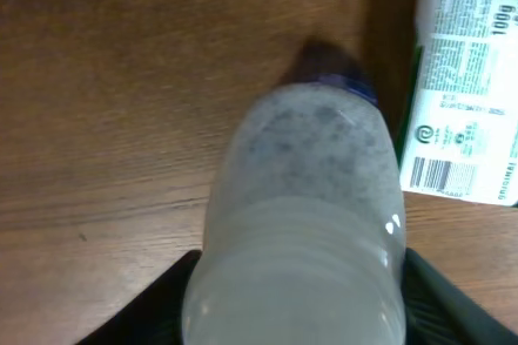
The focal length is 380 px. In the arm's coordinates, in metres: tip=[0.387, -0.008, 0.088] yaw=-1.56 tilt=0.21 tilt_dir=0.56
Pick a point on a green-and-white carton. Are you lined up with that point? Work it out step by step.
Green-and-white carton: pixel (495, 27)
Where the gripper would land: (324, 150)
Error right in the image: about 0.062 m
Error up in the image: about 0.059 m
Image right, in the arm's axes = (cos(yaw), sin(yaw)) = (cos(-1.56), sin(-1.56)) = (0.011, -1.000)
Image up, in the arm's axes = (-sin(yaw), cos(yaw)) = (1.000, 0.011)
Move = error right * image right + error up * image up = 0.062 * (0.011, -1.000) + 0.059 * (1.000, 0.011) = (0.060, -0.061) m
New position = tip + move = (0.387, -0.008) + (0.060, -0.061) = (0.447, -0.069) m
Distance to move = sqrt(0.060^2 + (-0.061)^2) = 0.086 m
Lined up (within 0.02 m)? 0.086 >= 0.02, so no
